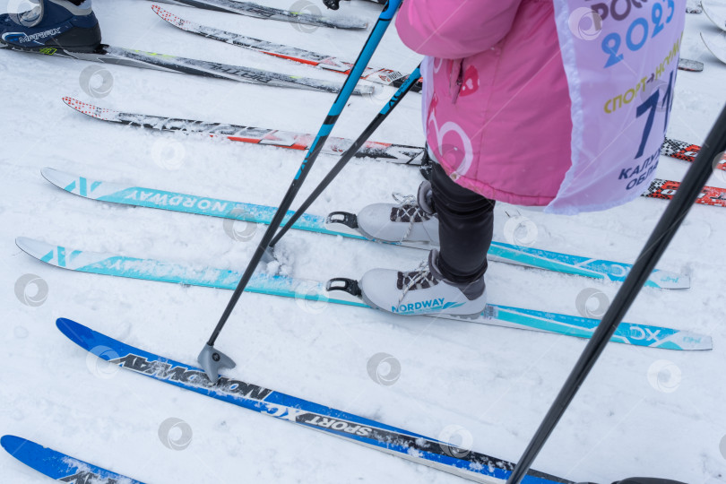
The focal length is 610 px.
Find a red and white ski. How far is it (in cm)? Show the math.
Location: (251, 134)
Opposite edges: (63, 99), (420, 156)
Span in pixels = sqrt((420 - 63)^2 + (156 - 99)^2) = 362 px
Actual span ≈ 97.3 cm
Depth = focal length * actual span / span in pixels = 610 * 97.3 / 362 = 164.0 cm
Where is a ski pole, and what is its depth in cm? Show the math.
Location: (350, 151)
Opposite edges: (270, 246), (420, 65)
Span in pixels = sqrt((420 - 270)^2 + (246 - 65)^2) = 235 px
Actual span ≈ 45.6 cm
Depth = focal length * actual span / span in pixels = 610 * 45.6 / 235 = 118.4 cm
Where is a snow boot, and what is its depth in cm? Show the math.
Location: (422, 291)
Opposite edges: (358, 285), (486, 298)
Span in pixels = sqrt((486 - 358)^2 + (298 - 285)^2) = 129 px
Actual span ≈ 25.9 cm
Depth = focal length * actual span / span in pixels = 610 * 25.9 / 129 = 122.5 cm
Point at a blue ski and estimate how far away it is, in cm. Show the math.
Location: (338, 297)
Opposite edges: (21, 248), (709, 345)
Span in pixels = sqrt((709 - 21)^2 + (345 - 248)^2) = 695 px
Actual span ≈ 149.4 cm
Depth = focal length * actual span / span in pixels = 610 * 149.4 / 695 = 131.1 cm
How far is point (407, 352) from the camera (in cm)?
123.3
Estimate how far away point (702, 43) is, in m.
2.126
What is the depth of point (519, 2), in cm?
72.0
